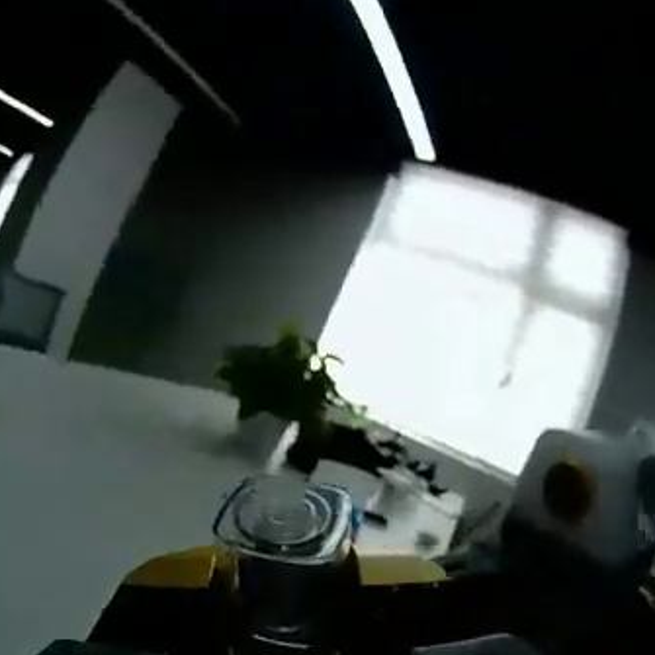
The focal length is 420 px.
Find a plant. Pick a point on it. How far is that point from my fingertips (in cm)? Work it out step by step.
Where the fingertips would meet: pixel (259, 529), depth ~ 12.4 cm
Plant: pixel (280, 378), depth ~ 110.6 cm
Ahead = object depth - fingertip depth = 110.6 - 12.4 = 98.2 cm
Right of the fingertips ~ 3.6 cm
Down from the fingertips ~ -2.8 cm
Straight-line distance = sqrt(ahead**2 + right**2 + down**2) = sqrt(98.2**2 + 3.6**2 + (-2.8)**2) = 98.3 cm
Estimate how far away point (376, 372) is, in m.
2.476
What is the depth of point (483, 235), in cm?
232.0
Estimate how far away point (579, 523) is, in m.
0.126
